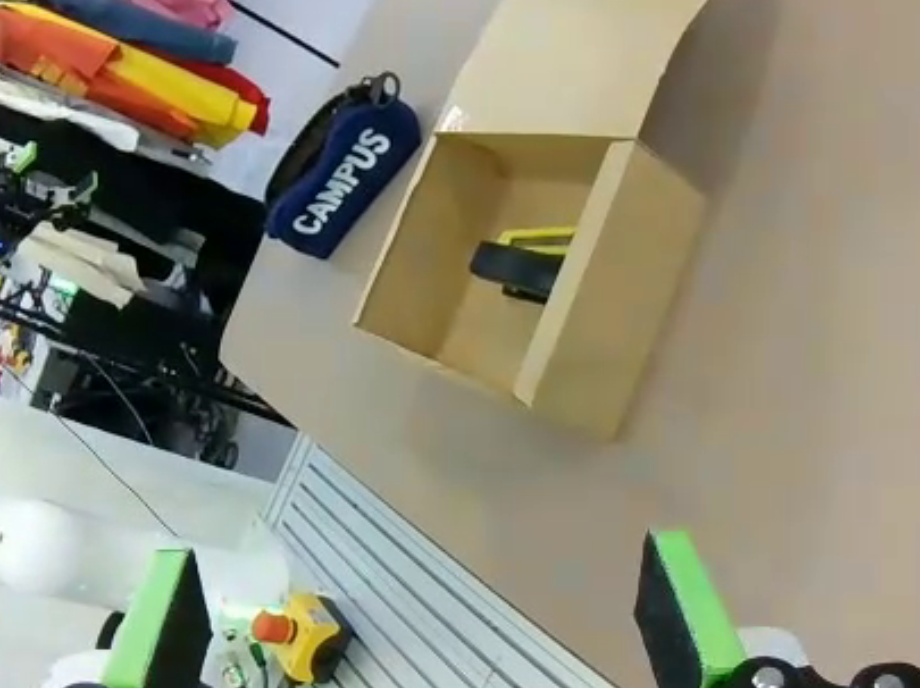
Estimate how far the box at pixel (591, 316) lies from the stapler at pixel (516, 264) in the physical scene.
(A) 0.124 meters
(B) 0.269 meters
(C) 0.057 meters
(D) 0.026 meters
A

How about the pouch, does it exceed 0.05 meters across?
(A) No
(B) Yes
B

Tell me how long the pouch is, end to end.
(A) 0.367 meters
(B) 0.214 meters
B

